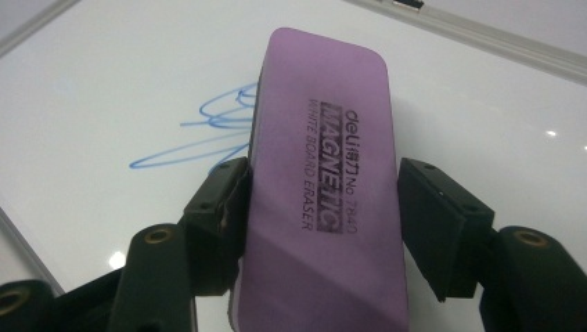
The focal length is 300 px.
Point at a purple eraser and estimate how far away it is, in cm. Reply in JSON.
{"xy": [320, 282], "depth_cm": 7.9}
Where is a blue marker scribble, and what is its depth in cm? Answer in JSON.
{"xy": [227, 111], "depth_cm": 17.6}
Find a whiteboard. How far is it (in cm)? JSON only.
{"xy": [111, 79], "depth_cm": 20.4}
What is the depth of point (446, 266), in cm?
7.3
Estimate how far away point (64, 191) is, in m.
0.170
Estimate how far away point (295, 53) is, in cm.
11.7
